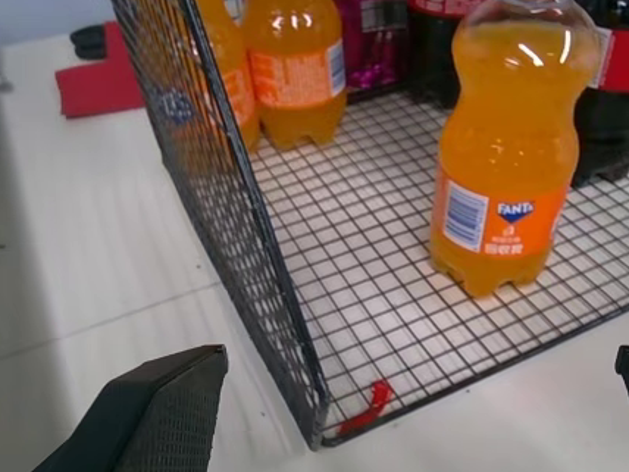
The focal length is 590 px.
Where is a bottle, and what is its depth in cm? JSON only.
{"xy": [526, 55], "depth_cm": 22.1}
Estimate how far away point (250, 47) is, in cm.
34.7
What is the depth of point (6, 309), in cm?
30.5
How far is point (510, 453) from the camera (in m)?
0.241
